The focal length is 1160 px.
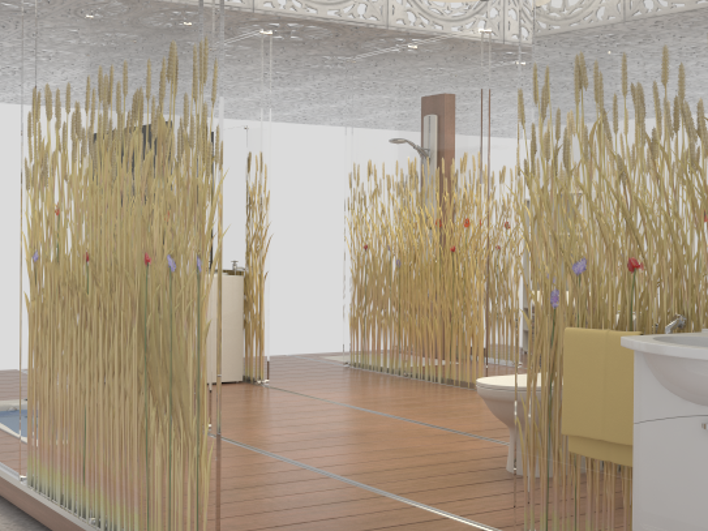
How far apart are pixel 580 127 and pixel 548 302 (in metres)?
0.62

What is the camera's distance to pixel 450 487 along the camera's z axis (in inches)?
202

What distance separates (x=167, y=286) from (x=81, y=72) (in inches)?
44.6

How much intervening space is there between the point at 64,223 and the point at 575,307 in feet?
6.63

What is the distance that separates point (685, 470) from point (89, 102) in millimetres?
2510

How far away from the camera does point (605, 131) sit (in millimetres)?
3814

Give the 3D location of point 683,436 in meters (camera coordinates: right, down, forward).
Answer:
(0.89, 0.46, 3.16)

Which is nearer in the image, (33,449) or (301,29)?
(33,449)

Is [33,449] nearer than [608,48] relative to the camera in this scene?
No

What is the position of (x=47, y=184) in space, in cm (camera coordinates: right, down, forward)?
(-126, -33, 473)

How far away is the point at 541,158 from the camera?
4071mm

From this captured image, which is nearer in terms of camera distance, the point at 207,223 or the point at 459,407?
the point at 207,223

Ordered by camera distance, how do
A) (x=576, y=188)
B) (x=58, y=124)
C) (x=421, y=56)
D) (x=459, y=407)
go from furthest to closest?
(x=421, y=56) > (x=459, y=407) > (x=58, y=124) > (x=576, y=188)

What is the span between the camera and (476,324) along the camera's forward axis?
8.33 meters

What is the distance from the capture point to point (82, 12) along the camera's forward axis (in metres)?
4.38

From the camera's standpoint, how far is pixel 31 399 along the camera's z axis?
4913 mm

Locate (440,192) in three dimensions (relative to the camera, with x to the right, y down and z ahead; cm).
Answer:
(64, -55, 868)

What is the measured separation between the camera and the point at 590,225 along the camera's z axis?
388 cm

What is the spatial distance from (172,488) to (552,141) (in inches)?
68.5

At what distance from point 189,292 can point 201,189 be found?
322 millimetres

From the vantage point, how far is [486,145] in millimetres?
8323

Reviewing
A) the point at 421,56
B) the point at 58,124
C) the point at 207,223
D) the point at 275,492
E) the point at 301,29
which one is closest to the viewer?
the point at 207,223

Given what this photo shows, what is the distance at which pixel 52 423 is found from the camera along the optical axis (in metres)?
4.68
